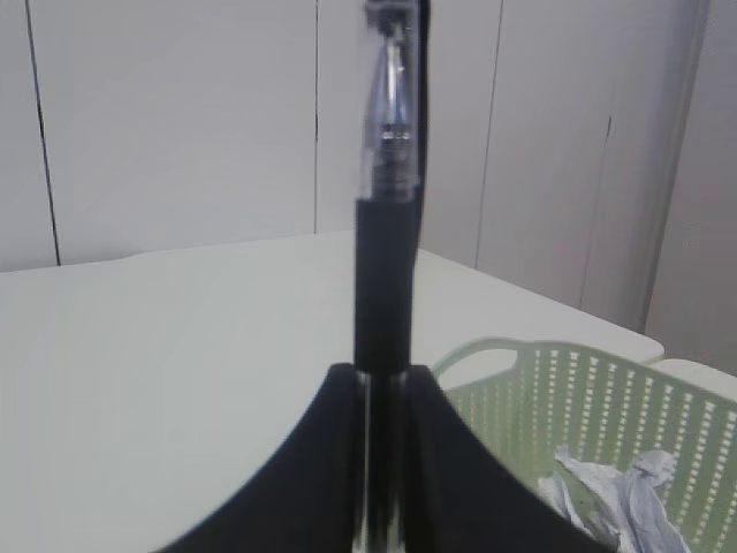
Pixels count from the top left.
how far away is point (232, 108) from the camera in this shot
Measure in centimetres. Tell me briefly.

Relative to the camera, point (232, 108) sits at a depth of 82.2 cm.

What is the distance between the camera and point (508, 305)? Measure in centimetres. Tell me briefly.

Measured from the camera, point (508, 305) is 67.8 cm away.

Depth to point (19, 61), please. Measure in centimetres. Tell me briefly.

Along the camera's viewing axis, point (19, 61) is 66.3 cm out.

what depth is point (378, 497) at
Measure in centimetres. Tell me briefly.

In camera coordinates, point (378, 497) has a depth of 10.4 cm.

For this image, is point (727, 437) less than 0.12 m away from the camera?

No

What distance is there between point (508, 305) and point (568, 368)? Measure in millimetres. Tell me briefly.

Between point (508, 305) and point (568, 368), the distance is 319 mm.

